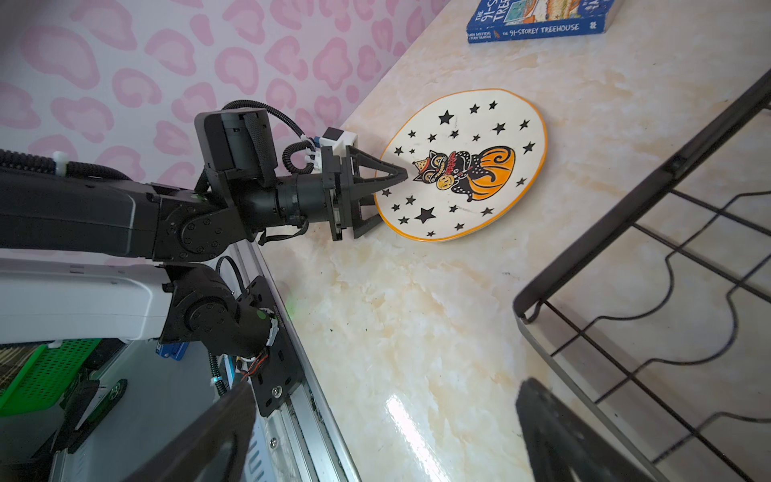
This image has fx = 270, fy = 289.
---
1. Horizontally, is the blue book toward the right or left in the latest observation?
right
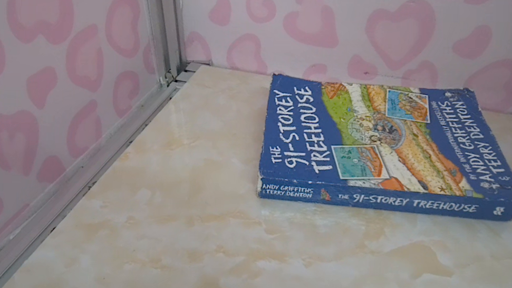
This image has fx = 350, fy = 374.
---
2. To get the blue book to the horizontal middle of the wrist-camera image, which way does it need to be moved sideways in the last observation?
left
